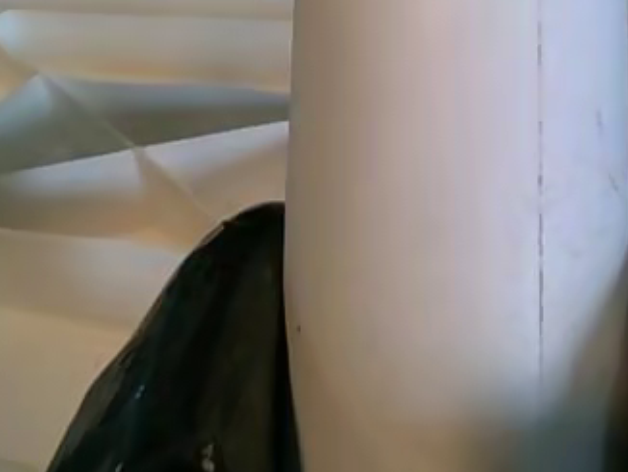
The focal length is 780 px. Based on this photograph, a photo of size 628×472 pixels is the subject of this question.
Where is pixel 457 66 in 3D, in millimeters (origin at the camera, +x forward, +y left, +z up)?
(66, -13, 15)

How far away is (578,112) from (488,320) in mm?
21

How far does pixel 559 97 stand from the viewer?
6.7 centimetres

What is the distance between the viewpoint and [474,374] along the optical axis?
0.217 ft

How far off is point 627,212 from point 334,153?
0.028 metres

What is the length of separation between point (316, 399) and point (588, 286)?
0.026 m

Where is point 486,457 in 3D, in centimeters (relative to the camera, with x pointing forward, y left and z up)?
(6.7, -1.5, -1.8)

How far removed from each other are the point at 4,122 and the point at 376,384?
0.960ft

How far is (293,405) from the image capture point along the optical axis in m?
0.074

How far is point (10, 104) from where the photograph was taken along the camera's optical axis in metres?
0.331

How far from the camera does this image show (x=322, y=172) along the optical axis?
0.072 metres

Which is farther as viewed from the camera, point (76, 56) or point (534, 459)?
point (76, 56)

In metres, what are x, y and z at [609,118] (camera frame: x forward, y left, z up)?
(0.070, -0.028, 0.011)

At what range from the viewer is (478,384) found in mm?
66

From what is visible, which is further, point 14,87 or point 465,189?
point 14,87

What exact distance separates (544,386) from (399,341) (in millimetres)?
13

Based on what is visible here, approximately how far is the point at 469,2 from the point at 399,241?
22mm

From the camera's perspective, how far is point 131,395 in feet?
0.214

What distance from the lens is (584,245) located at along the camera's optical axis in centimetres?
6.8

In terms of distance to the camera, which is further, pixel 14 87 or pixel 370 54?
pixel 14 87

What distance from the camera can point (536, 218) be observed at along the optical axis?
6.6 centimetres
